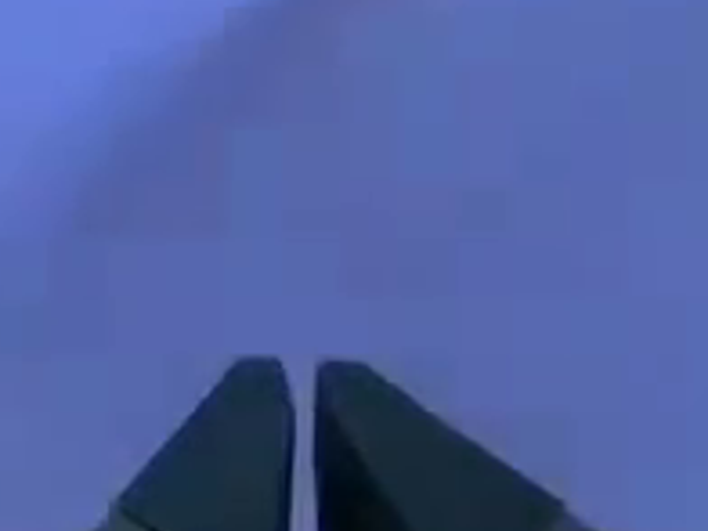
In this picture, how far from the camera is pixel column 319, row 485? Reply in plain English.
From the lens, pixel column 319, row 485 is about 9.5 cm away.
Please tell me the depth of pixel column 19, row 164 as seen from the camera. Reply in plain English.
The camera sees pixel column 19, row 164 at a depth of 12.1 cm.
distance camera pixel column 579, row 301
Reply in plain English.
The distance between the lens and pixel column 579, row 301 is 13.2 cm.
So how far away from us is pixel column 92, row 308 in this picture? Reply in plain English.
Seen from the camera, pixel column 92, row 308 lies at a depth of 12.5 cm.
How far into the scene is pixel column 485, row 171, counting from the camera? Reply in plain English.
The camera is separated from pixel column 485, row 171 by 12.8 cm.
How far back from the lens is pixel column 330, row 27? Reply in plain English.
The distance between the lens and pixel column 330, row 27 is 12.3 cm.
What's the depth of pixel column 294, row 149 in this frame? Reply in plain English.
The distance from the camera to pixel column 294, row 149 is 12.5 cm.
